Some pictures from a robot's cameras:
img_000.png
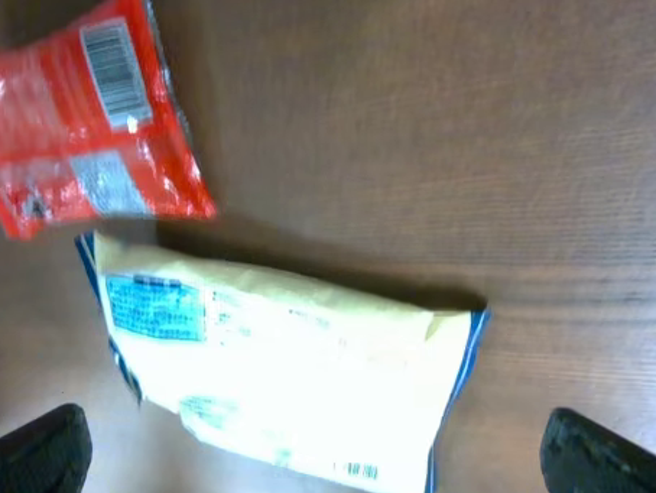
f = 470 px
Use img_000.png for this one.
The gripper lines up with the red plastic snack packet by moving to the left.
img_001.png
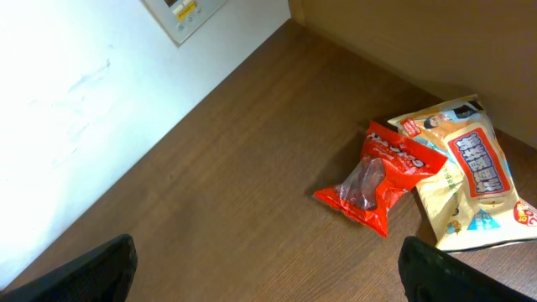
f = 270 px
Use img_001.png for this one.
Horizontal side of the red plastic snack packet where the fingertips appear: left
